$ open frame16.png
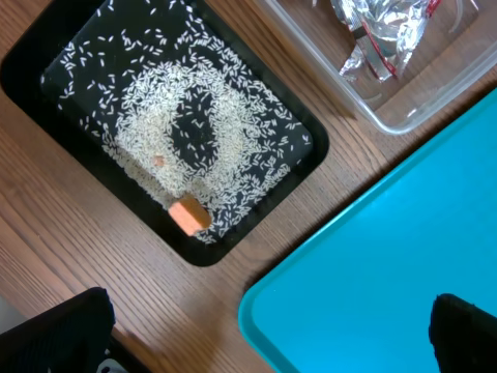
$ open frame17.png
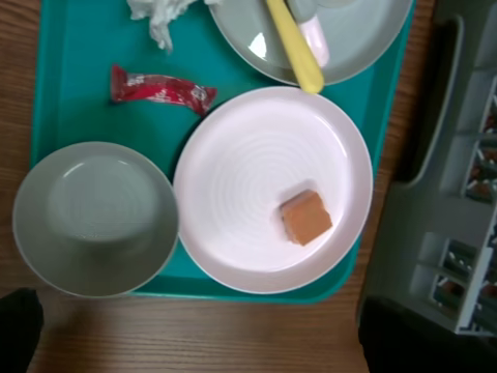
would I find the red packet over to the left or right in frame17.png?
left

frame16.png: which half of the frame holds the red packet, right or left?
right

